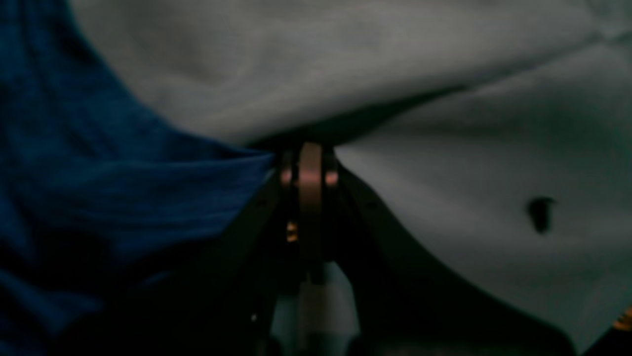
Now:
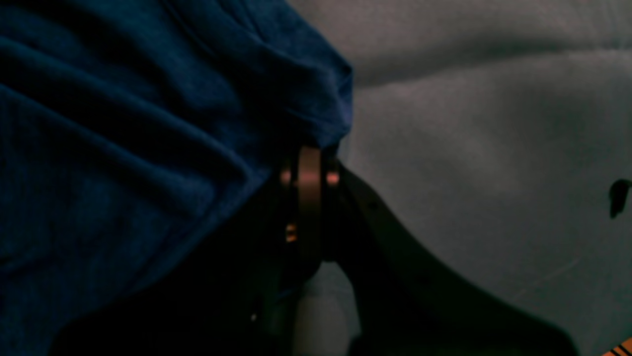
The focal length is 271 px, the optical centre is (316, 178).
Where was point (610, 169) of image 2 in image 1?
[529, 192]
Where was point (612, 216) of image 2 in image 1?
[539, 232]
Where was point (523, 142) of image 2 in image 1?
[439, 189]
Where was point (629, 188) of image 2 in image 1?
[548, 206]
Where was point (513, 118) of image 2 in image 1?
[424, 167]
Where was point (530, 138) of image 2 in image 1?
[445, 183]
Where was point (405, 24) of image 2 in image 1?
[280, 93]
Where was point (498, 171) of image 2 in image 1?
[421, 226]
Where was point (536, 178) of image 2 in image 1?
[461, 222]
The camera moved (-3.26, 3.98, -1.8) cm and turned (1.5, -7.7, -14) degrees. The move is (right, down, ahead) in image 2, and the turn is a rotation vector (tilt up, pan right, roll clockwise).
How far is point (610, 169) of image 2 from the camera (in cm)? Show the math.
In image 1: (529, 192)
Lens distortion: small
Without the rotation = (529, 192) rotated by (-1.5, 7.7, 14) degrees = (584, 264)
Shift in y = 264 − 169 = 95 px
Pixels from centre = 264 − 178 = 86 px
Depth = (focal length × move down − pixels from centre × move ahead) / shift = (271 × 3.98 − 86 × (-1.8)) / 95 = (1078.58 − (-154.8)) / 95 = 1233.38 / 95 = 13.0 cm
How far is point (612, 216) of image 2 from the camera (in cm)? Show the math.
In image 1: (539, 232)
Lens distortion: too large to triangulate
Depth ≈ 13.1 cm
